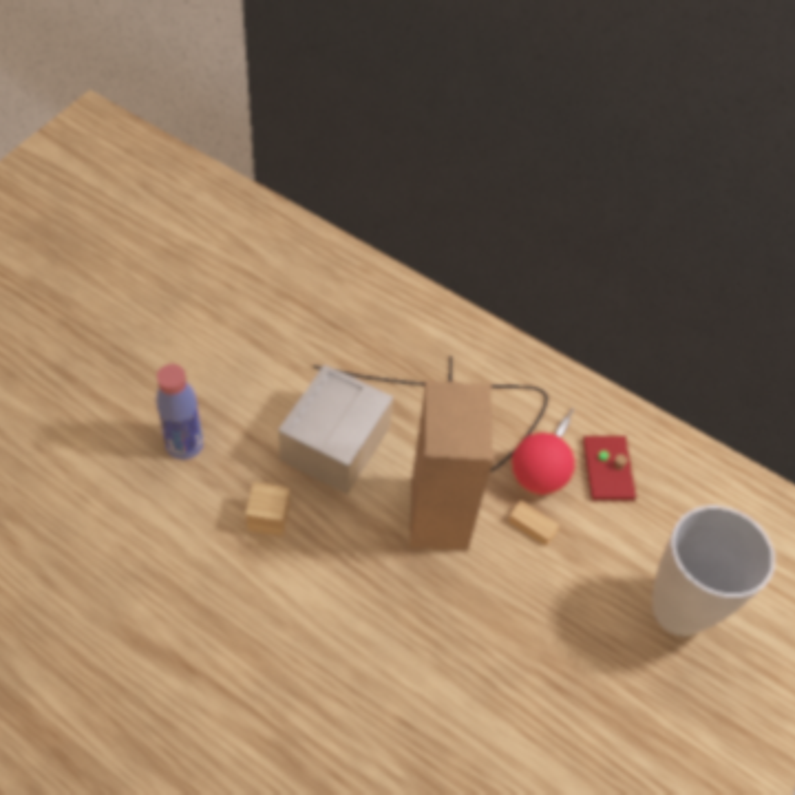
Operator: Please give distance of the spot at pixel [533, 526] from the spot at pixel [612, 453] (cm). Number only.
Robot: 13
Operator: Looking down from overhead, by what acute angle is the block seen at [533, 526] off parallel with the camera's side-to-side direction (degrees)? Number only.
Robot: 35
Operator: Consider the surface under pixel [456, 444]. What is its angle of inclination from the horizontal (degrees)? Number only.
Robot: 1
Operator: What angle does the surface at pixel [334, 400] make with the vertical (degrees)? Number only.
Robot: 89
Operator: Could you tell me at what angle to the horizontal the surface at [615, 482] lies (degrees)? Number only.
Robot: 0
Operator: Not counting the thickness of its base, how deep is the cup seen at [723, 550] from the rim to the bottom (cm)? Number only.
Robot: 14
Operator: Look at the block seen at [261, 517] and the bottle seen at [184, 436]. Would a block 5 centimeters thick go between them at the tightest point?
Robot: Yes
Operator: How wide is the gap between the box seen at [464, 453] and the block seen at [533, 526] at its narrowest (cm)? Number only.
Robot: 4
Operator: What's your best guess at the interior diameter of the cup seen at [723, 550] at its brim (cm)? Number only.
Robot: 9
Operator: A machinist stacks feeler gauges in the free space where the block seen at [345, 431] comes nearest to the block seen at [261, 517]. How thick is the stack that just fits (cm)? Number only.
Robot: 4
